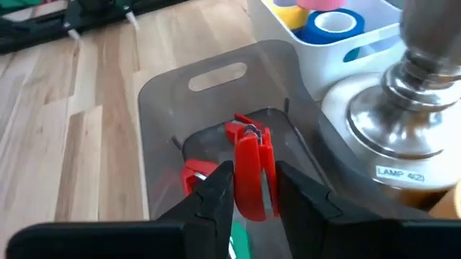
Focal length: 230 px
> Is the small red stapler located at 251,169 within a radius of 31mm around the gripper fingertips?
yep
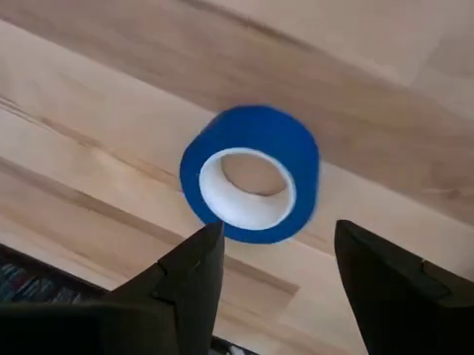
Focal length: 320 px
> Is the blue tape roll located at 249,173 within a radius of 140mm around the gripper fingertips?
yep
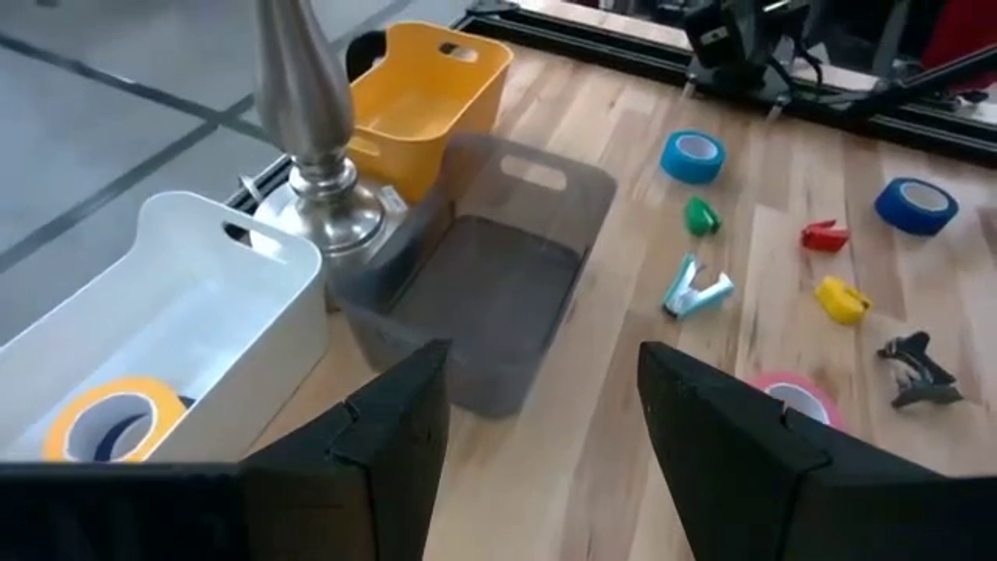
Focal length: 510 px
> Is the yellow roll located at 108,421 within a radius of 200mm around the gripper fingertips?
nope
